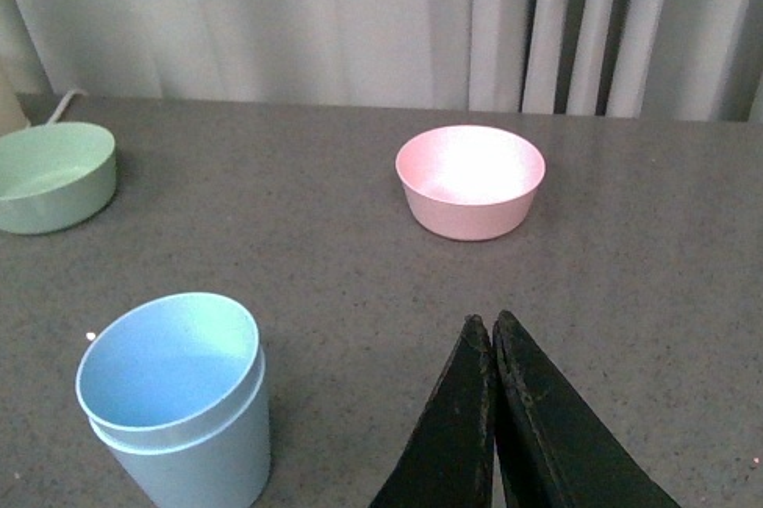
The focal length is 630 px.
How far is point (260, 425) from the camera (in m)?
0.295
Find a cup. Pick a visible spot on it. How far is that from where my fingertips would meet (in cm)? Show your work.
Where the fingertips would meet: at (486, 330), depth: about 10.0 cm
Cup: at (172, 379), depth: about 32.2 cm
Ahead = object depth - fingertip depth = 32.2 - 10.0 = 22.2 cm
Right of the fingertips: about -14.6 cm
Down from the fingertips: about 7.6 cm
Straight-line distance = sqrt(ahead^2 + right^2 + down^2) = sqrt(22.2^2 + (-14.6)^2 + 7.6^2) = 27.6 cm
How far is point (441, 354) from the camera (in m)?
0.397
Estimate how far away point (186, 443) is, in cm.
25.9
